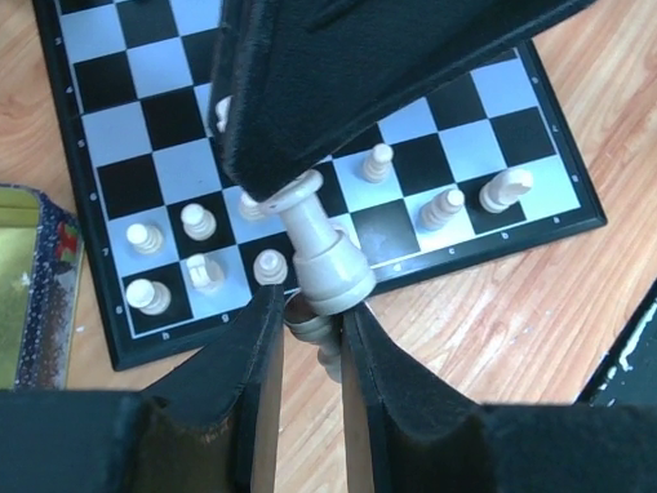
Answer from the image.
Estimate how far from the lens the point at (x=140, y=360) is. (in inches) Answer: 11.2 inches
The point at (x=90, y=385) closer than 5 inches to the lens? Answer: no
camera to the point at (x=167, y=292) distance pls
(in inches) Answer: 11.3 inches
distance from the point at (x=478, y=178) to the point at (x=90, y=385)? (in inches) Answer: 9.5 inches
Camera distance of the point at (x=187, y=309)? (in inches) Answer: 11.5 inches
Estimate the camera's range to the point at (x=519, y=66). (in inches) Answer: 13.1 inches
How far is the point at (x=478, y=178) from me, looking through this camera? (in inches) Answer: 12.5 inches
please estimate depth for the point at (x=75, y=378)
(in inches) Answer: 11.6 inches
